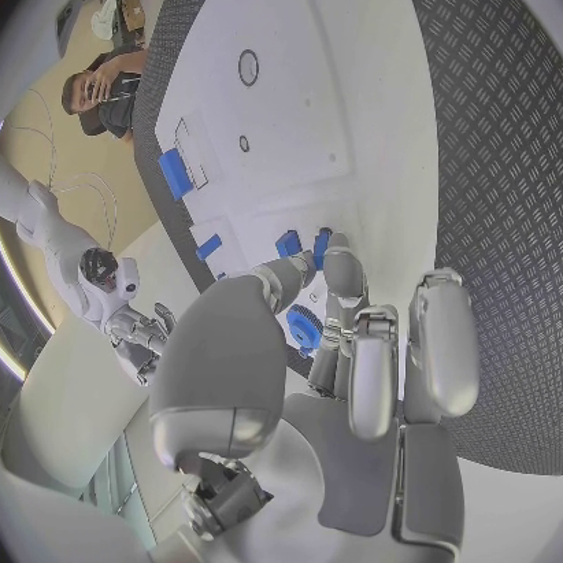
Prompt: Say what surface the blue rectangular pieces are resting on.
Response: They are resting on a white tabletop.

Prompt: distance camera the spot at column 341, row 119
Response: 0.088 m.

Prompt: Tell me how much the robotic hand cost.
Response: The photo can't show what the robotic hand cost.

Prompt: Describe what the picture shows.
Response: A grey robotic hand reaches over a white table with several blue parts on it, while another robotic arm and a person with a hand near their face appear at the left.

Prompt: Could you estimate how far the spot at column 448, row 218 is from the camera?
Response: 0.081 m.

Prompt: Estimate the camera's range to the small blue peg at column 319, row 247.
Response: 0.128 m.

